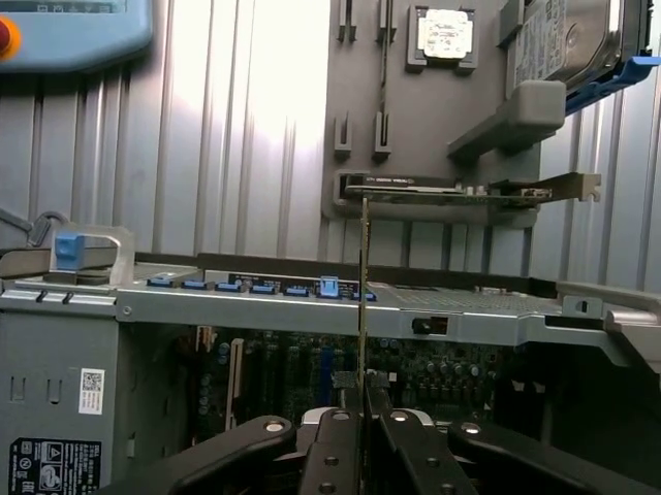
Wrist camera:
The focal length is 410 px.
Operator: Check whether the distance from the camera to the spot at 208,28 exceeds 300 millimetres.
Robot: yes
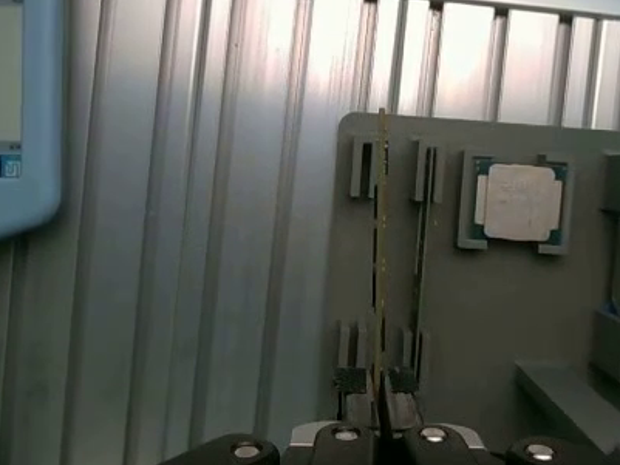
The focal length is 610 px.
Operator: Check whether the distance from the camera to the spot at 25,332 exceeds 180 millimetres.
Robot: yes
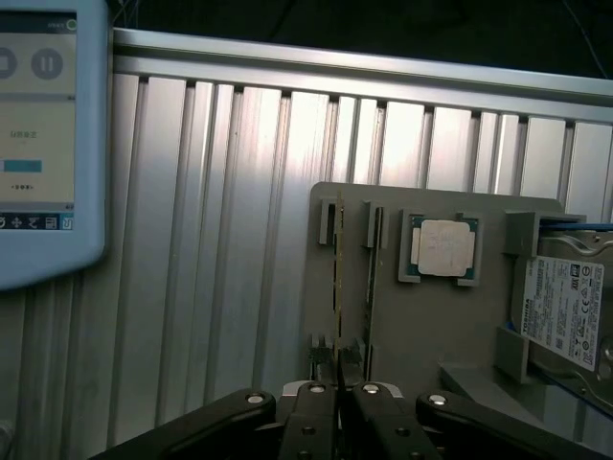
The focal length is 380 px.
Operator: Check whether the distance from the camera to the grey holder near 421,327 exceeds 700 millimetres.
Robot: no
